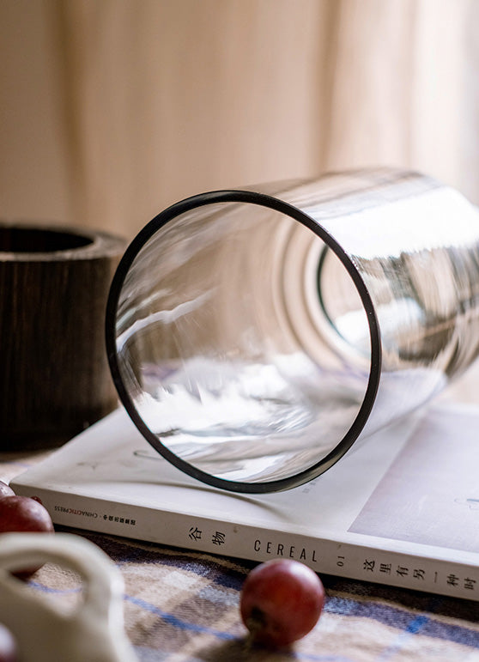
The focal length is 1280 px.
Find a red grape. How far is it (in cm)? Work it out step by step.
Position in the image: (281, 602)
Edge pixels: (257, 642), (302, 563)
Span in pixels = √((302 − 257)² + (642 − 563)²) = 91 px
Physical span ≈ 2.3 cm
Distance from the camera = focal length × physical span / span in pixels = 1280 × 2.3 / 91 = 32.4 cm
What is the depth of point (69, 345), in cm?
45.8
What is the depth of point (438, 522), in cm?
37.8
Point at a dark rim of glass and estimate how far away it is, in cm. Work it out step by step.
Position in the image: (357, 282)
Edge pixels: (182, 200), (308, 481)
Span in pixels = √((308 − 182)² + (481 − 200)²) = 308 px
Physical span ≈ 9.1 cm
Distance from the camera = focal length × physical span / span in pixels = 1280 × 9.1 / 308 = 37.8 cm
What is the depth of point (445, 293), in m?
0.434
